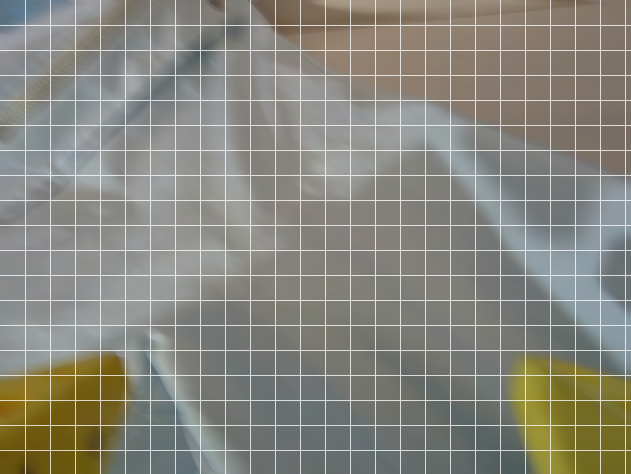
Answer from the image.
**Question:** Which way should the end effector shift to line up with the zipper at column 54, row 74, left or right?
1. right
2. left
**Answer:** 2

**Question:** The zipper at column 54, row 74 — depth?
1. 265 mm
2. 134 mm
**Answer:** 1

